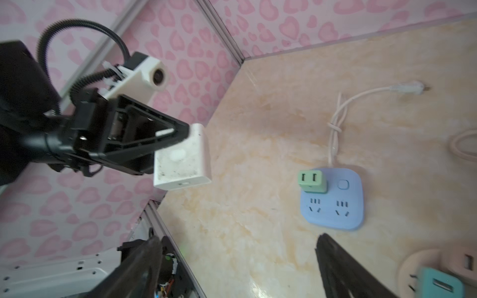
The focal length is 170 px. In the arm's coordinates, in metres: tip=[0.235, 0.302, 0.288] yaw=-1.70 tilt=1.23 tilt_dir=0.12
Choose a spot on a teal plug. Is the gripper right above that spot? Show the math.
Teal plug: at (312, 179)
Spot straight below the gripper: (335, 275)
Gap right in the picture ≈ 0.021 m (as if seen from straight overhead; perspective puts the point's pixel left of the landing spot)
Gap up in the picture ≈ 0.119 m
Picture right, in the arm's axes = (cos(yaw), sin(yaw)) = (cos(-1.70), sin(-1.70)) = (-0.129, -0.992)
Picture up, in the arm's axes = (-sin(yaw), cos(yaw)) = (0.992, -0.129)
Move = gap right × picture right + gap up × picture up = 0.021 × (-0.129, -0.992) + 0.119 × (0.992, -0.129) = (0.115, -0.036) m
Target = tip + move = (0.235, 0.302) + (0.115, -0.036) = (0.350, 0.266) m
Length of the move = √(0.115² + (-0.036)²) = 0.121 m
Lined up (within 0.02 m)? 0.121 ≥ 0.02, so no
